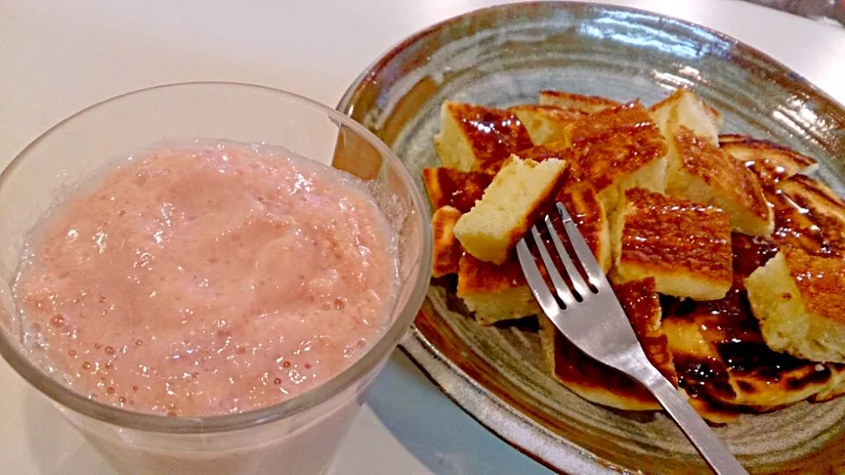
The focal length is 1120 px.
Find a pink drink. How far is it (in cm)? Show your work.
Position in the image: (209, 280)
Endpoints: (24, 306), (393, 253)
Size in the image = √((393 − 24)² + (306 − 253)²) = 373 px
True size ≈ 7.4 cm
Distance from the camera = focal length × true size / size in the image = 1120 × 7.4 / 373 = 22.2 cm
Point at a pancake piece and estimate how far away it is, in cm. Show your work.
Position in the image: (600, 374)
Endpoints: (565, 386), (658, 321)
Size in the image = √((658 − 565)² + (386 − 321)²) = 113 px
True size ≈ 2.7 cm
Distance from the camera = focal length × true size / size in the image = 1120 × 2.7 / 113 = 26.8 cm
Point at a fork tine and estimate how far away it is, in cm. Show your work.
Position in the image: (581, 248)
Endpoints: (557, 203), (599, 285)
Size in the image = √((599 − 557)² + (285 − 203)²) = 92 px
True size ≈ 2.3 cm
Distance from the camera = focal length × true size / size in the image = 1120 × 2.3 / 92 = 28.0 cm
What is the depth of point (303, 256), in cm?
22.8
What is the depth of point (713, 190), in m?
0.30
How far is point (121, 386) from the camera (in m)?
0.21
